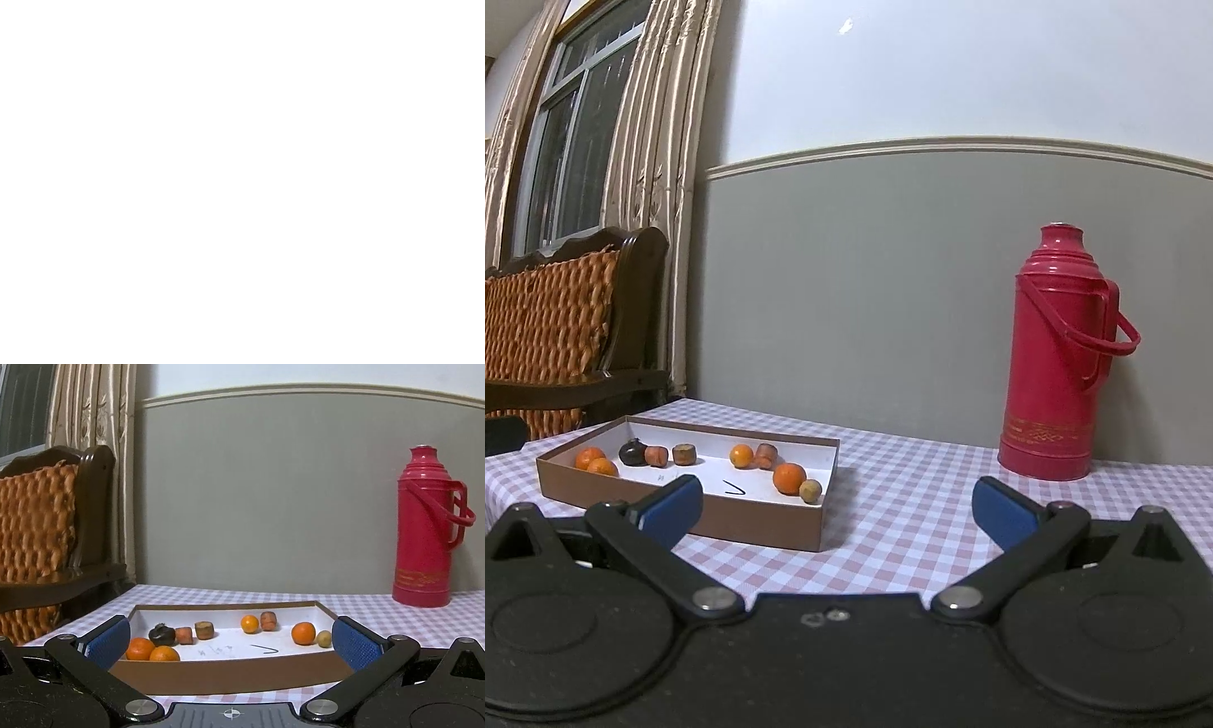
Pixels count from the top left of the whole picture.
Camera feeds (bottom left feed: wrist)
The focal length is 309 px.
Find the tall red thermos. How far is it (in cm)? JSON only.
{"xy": [426, 531], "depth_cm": 58.6}
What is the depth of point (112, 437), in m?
0.829
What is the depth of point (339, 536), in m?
0.779
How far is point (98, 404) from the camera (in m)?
0.828
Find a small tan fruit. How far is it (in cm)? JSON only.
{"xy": [323, 638], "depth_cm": 44.7}
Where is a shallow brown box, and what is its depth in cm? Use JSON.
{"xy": [228, 675], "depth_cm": 32.9}
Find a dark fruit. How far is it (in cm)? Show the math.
Location: (162, 633)
Endpoints: (147, 635), (175, 634)
Span in the image = sqrt((175 - 147)^2 + (635 - 634)^2) = 28 px
Real span: about 4.3 cm
Distance = focal length * real span / span in the image = 309 * 4.3 / 28 = 47.5 cm
